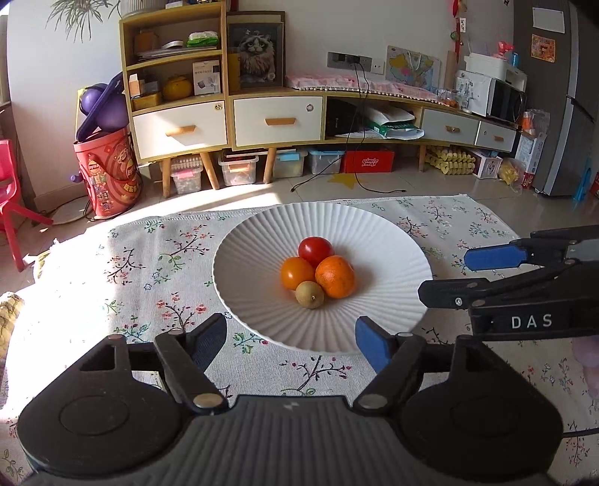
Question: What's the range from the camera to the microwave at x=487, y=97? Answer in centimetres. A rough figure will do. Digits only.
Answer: 109

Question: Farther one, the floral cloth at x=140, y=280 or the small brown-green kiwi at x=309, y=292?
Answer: floral cloth

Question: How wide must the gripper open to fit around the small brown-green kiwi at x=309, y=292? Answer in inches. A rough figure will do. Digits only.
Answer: 1

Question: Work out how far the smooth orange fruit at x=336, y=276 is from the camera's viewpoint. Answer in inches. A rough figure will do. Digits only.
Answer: 10

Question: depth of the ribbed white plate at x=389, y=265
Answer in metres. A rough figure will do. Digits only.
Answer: 0.28

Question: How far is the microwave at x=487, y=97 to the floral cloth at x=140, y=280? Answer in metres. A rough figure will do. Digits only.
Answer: 1.77

